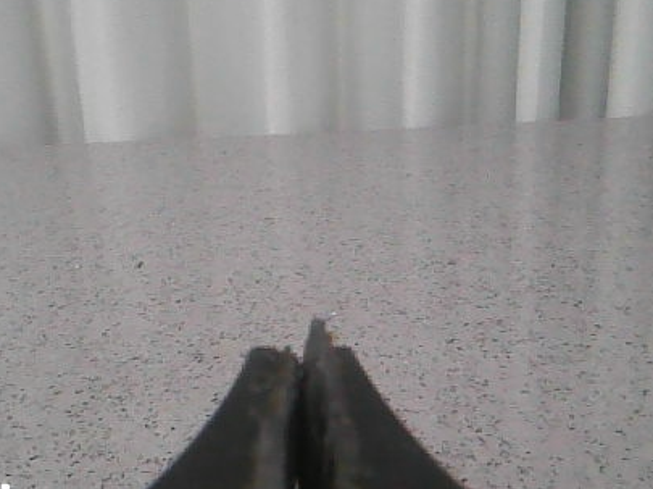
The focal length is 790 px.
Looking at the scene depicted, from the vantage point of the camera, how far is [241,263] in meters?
0.44

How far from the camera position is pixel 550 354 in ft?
1.11

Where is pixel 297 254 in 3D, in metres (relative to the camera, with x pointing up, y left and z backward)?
(-0.006, 0.017, -0.454)

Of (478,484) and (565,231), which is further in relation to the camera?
(565,231)

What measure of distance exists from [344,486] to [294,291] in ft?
1.07

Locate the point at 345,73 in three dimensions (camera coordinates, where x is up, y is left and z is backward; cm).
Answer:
(16.3, -1.8, -74.9)

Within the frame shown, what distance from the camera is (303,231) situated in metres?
0.49

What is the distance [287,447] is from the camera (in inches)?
3.64

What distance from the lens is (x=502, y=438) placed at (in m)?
0.28

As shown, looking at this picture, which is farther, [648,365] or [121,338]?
[121,338]

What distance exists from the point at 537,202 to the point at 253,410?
453 millimetres

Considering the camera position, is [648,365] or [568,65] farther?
[568,65]

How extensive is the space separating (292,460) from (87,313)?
0.32 metres

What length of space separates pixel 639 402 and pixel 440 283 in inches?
5.01

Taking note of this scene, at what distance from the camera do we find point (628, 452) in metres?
0.28

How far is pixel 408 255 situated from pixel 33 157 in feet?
1.35

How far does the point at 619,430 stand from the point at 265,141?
0.49 m

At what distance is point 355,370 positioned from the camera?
111 mm

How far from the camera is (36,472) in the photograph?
27.6 cm

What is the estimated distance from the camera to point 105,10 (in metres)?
0.70

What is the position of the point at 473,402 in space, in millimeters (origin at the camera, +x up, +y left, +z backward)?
(-60, -56, -306)

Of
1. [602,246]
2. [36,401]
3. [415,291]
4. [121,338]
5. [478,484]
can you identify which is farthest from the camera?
[602,246]

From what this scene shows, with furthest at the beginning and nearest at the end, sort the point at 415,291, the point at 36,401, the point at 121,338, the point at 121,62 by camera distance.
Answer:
the point at 121,62 → the point at 415,291 → the point at 121,338 → the point at 36,401
